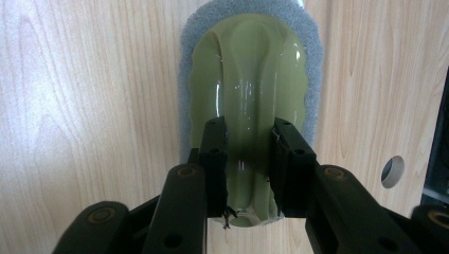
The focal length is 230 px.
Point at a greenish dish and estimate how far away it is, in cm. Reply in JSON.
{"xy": [248, 80], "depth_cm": 8.9}
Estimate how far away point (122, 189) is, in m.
0.183
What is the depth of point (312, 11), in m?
0.215
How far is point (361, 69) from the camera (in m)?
0.258
